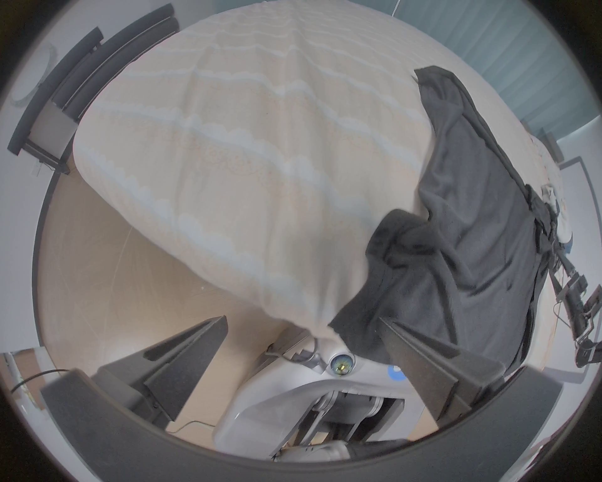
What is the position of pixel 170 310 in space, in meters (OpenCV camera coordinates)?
(-0.478, 0.256, 0.467)

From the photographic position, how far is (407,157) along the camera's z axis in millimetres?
123

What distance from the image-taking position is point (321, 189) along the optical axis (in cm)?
10.9

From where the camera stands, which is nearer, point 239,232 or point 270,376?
point 239,232

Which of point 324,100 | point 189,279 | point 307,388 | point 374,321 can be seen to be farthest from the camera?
point 189,279

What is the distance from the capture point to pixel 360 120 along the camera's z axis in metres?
0.123

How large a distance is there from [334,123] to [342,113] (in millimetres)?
18

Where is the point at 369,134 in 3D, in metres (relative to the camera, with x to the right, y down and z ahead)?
(0.061, -0.094, 0.122)

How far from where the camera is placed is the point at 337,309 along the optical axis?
0.105 meters

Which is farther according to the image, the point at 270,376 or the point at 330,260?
the point at 270,376

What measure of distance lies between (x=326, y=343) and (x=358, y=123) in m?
0.322

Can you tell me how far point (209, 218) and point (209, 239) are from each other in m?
0.015

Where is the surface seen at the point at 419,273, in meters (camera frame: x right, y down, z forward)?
(0.083, 0.023, 0.097)

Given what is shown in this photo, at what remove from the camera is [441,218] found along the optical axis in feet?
0.334

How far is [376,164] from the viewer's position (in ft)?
0.387

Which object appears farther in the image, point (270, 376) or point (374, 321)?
point (270, 376)

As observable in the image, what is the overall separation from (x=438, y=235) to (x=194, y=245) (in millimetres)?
177

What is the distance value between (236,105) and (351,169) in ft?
0.371

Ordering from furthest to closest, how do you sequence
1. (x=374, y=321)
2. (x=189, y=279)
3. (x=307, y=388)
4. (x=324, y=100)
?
(x=189, y=279) → (x=307, y=388) → (x=324, y=100) → (x=374, y=321)

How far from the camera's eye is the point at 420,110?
13.5 centimetres

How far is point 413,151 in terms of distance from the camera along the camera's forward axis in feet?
0.408

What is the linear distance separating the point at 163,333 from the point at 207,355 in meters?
0.681

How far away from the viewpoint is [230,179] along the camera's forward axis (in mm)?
104
